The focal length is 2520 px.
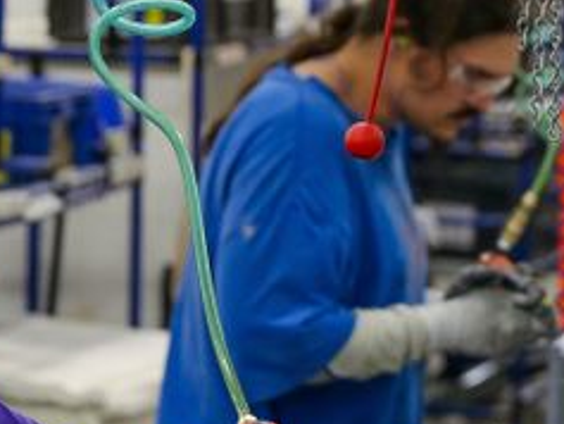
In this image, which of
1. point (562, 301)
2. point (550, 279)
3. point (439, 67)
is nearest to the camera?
point (439, 67)

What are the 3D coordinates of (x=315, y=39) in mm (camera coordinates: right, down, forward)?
(51, -262, 3872)

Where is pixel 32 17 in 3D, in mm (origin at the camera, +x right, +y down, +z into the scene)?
(-817, -635, 8451)

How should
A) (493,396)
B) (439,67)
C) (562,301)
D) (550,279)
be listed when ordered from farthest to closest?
(493,396)
(550,279)
(562,301)
(439,67)

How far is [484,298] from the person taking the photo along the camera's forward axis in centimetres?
410

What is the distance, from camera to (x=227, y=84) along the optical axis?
7.62m

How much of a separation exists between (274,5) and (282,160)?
3750 mm

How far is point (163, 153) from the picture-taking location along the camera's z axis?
778cm

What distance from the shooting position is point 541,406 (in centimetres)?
795

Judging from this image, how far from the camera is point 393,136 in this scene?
390 cm

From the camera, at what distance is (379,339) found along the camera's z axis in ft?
12.1

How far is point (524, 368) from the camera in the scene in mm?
7565

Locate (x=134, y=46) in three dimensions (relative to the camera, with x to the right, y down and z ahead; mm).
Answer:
(-388, -437, 6785)

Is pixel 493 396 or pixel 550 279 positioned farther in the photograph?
pixel 493 396

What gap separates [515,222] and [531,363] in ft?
13.0

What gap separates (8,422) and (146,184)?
16.9 ft

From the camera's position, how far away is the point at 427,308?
3807mm

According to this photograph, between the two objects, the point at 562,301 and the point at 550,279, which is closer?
the point at 562,301

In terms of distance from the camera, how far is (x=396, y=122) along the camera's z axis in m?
3.83

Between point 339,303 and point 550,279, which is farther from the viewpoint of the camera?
point 550,279

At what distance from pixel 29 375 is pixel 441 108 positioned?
2.21 m

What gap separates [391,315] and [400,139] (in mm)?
362

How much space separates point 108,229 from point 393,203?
4.02 meters
